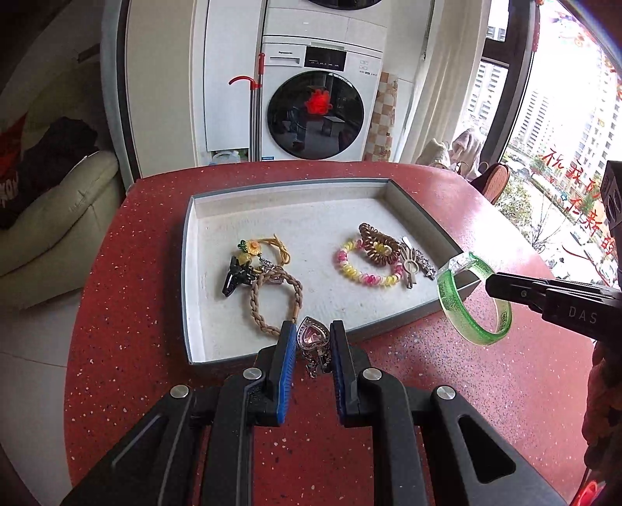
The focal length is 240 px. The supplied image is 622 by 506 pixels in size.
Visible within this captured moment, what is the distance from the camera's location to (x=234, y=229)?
274 mm

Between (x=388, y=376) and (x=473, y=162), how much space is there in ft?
3.36

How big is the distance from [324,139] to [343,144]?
0.380ft

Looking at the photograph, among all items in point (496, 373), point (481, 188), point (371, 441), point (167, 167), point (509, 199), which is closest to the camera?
point (371, 441)

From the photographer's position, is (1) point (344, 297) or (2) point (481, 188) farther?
(2) point (481, 188)

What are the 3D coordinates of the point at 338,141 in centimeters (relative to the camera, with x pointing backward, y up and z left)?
(-116.2, 67.1, -13.1)

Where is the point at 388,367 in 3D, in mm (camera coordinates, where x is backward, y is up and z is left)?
(-183, -85, -63)

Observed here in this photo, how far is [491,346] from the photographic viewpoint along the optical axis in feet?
0.66

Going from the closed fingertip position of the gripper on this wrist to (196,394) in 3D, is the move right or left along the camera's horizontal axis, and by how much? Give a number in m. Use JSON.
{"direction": "left", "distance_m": 0.041}

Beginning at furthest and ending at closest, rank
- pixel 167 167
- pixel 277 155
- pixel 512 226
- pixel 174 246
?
pixel 277 155
pixel 167 167
pixel 512 226
pixel 174 246

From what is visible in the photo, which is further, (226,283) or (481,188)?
(481,188)

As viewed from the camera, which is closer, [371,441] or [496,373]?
[371,441]

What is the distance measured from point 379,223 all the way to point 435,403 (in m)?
0.28

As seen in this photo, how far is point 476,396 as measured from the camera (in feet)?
0.54

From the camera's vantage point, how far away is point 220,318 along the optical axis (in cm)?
19.5

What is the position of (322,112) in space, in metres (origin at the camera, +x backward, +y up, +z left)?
(-1.019, 0.765, -0.042)

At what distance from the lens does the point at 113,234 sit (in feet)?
0.82

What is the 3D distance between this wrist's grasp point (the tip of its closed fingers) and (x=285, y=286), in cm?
9.9

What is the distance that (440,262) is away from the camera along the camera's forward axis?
0.893ft

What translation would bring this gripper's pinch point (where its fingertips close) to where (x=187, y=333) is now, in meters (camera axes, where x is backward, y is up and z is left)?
(-0.018, -0.013, 0.088)

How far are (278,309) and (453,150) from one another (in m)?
0.96

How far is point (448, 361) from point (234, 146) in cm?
126.6

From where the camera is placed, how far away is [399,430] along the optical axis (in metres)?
0.05

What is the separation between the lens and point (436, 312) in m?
0.23

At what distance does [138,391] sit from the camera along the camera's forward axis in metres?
0.14

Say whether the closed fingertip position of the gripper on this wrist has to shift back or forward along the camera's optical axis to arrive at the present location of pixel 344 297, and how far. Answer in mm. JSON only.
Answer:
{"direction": "forward", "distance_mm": 94}

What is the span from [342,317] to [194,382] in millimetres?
139
